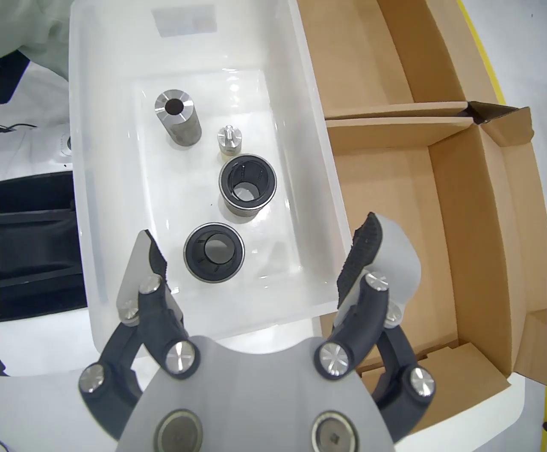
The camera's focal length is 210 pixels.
**I'd like to know how much farther the silver cylinder @ column 179, row 116 is than point column 404, row 286 from where the camera is. [centimetres] Number only.**
12.0

**Report the depth value at the small silver stud @ column 229, row 138. [centimetres] Number only.**
20.2

**Could you estimate how far point column 173, row 121 is from the camera? [centimetres] Number only.**
19.8

**is point column 307, row 101 behind point column 238, row 182 depth-wise**
no

